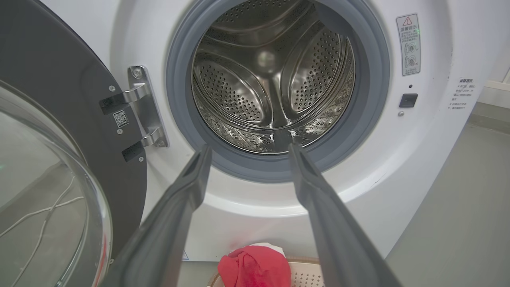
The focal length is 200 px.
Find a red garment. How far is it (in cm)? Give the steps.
Position in the image: (254, 267)
Opposite edges: (218, 266), (289, 266)
Span in the image = 289 − 218 = 71 px
Physical span ≈ 15.0 cm
Depth = focal length × physical span / span in the image = 200 × 15.0 / 71 = 42.3 cm
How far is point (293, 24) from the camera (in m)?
0.58
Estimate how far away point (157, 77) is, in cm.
29.8
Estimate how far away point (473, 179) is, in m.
0.75
